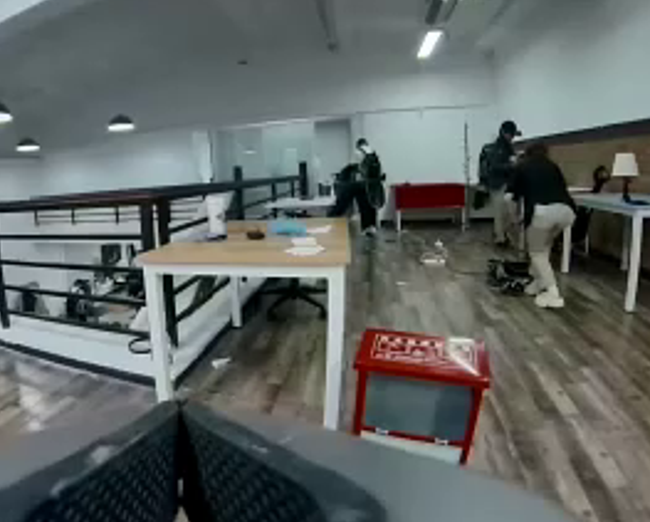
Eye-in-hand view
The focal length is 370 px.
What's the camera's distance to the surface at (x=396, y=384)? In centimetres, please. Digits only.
124.9
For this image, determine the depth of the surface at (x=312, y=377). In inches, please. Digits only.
78.4
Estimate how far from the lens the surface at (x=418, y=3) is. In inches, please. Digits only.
190.0
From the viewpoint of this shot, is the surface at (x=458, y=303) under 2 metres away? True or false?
False
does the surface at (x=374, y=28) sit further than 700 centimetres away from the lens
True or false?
False
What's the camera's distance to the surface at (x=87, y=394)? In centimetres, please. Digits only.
158.6
